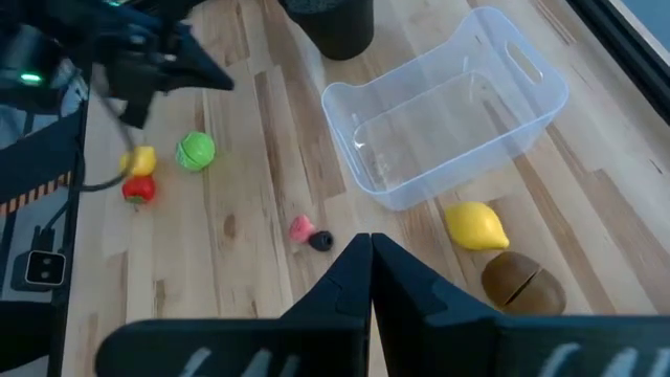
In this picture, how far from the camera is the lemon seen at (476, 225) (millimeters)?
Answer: 308
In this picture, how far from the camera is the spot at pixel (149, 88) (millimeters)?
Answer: 327
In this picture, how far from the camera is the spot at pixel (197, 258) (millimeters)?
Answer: 421
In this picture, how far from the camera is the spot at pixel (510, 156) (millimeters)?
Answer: 351
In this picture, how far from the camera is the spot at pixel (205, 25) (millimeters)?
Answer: 588
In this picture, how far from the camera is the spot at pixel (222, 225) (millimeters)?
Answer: 427
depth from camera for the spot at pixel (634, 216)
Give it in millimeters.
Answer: 307
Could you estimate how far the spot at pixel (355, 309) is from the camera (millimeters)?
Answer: 61
